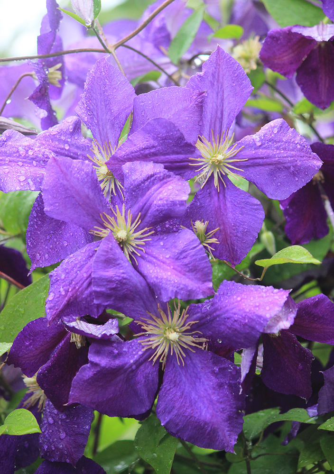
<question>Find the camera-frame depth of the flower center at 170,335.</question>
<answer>33.3 centimetres</answer>
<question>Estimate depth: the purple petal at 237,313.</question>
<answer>31.8 centimetres</answer>
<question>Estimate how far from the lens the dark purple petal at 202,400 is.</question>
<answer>32.3 centimetres</answer>
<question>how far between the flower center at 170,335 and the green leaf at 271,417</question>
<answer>10.4 centimetres</answer>
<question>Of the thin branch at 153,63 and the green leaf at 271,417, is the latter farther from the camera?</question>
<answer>No</answer>
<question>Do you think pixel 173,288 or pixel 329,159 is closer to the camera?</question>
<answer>Pixel 173,288</answer>
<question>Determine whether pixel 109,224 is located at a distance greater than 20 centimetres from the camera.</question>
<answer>Yes</answer>
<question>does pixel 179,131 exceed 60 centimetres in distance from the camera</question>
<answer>No</answer>
